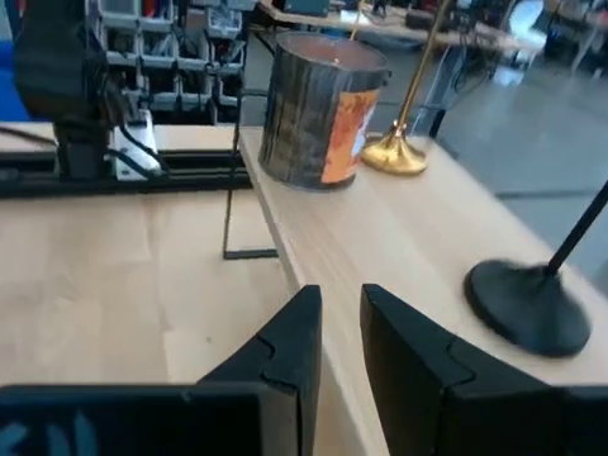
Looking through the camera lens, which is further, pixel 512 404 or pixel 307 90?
pixel 307 90

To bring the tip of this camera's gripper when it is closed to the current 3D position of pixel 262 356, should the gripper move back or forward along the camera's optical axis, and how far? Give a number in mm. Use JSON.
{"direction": "back", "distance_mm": 44}

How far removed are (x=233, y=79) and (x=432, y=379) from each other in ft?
7.118

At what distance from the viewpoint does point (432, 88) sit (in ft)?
9.071

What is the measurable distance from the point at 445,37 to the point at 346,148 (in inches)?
91.19

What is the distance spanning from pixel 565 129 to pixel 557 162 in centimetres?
93.5

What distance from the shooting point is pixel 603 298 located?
258 mm

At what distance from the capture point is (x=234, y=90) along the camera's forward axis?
208.8 centimetres

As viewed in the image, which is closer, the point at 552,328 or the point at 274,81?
the point at 552,328

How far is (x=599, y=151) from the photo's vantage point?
348.7 centimetres

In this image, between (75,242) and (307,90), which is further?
(75,242)

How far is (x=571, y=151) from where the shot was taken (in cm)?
336.6

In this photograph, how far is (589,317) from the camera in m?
0.241

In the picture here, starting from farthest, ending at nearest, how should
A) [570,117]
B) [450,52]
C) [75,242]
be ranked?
1. [570,117]
2. [450,52]
3. [75,242]

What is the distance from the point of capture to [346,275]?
0.749 feet

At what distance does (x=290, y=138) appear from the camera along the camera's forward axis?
0.268 m

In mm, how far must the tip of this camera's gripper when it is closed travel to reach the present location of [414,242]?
170

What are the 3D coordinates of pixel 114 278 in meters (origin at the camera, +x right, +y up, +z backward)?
(-0.179, -0.047, -0.382)

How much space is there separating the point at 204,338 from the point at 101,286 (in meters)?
0.110

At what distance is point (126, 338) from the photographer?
1.092ft

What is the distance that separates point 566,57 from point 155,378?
249.28 inches

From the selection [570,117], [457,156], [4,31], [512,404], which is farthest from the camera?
[570,117]

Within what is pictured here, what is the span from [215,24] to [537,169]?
2.396 meters

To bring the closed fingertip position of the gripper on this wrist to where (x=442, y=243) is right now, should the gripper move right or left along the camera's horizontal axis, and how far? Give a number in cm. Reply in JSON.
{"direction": "right", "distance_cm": 8.3}

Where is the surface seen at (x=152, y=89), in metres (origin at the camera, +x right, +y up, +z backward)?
(-0.730, 0.668, -1.946)

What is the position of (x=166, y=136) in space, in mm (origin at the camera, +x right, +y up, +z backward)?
(-205, 136, -602)

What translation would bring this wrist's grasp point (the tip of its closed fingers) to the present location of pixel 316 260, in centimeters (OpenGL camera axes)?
(-0.2, 0.0, -12.3)
